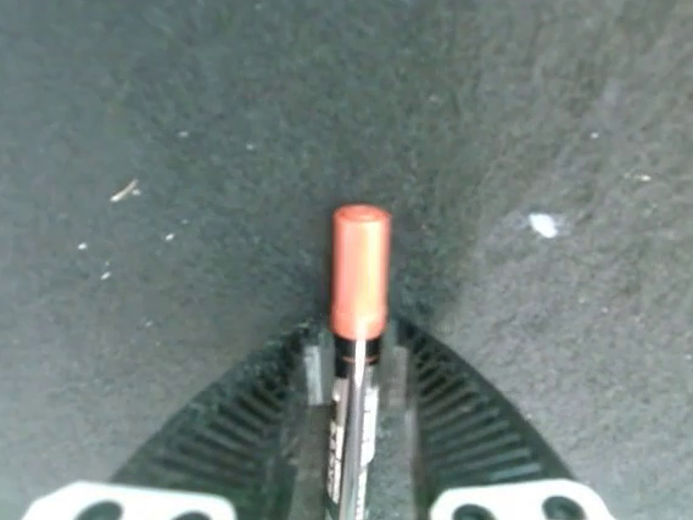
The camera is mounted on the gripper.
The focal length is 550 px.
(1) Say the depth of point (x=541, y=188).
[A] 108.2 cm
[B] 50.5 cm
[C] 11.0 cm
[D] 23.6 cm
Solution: C
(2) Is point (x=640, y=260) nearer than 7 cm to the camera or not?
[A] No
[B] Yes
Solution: A
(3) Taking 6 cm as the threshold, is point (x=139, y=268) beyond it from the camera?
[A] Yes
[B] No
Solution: A
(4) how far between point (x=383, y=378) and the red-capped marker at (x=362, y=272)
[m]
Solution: 0.027 m
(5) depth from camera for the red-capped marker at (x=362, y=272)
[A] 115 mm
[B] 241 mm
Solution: A
